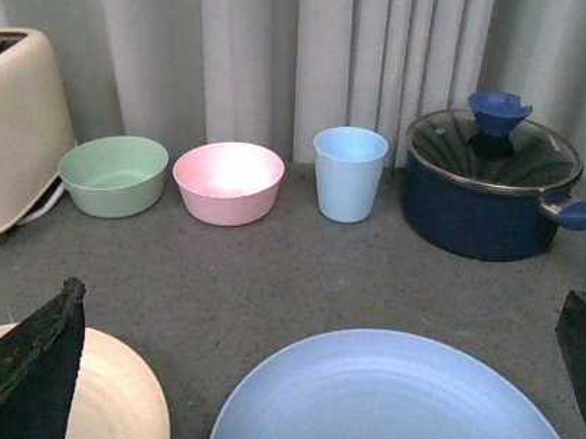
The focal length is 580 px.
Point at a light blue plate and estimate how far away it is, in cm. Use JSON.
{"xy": [392, 438], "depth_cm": 38.0}
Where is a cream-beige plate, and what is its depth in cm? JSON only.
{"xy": [118, 422], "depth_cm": 38.0}
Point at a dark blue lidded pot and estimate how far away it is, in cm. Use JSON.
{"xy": [493, 187], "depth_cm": 50.8}
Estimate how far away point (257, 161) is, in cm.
65.2
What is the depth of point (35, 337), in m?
0.08
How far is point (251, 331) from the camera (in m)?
0.47
